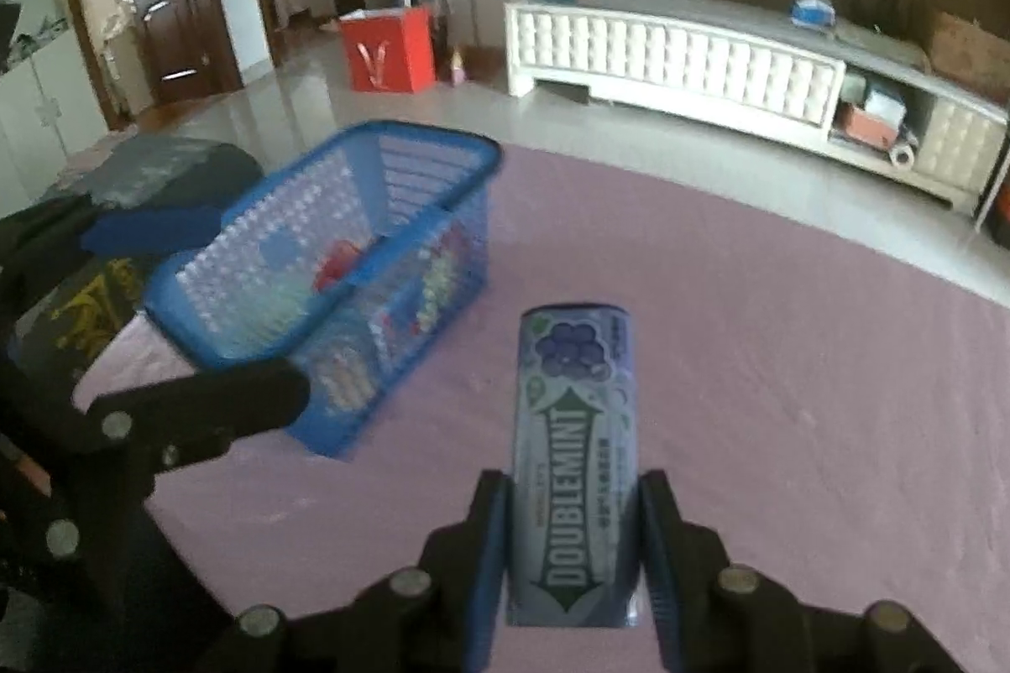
Would the red bag at (388, 50) slide through a gap that the purple gum pack only barely fits through? -> No
Would it be a mistake to say the red bag at (388, 50) is bigger than the purple gum pack? -> No
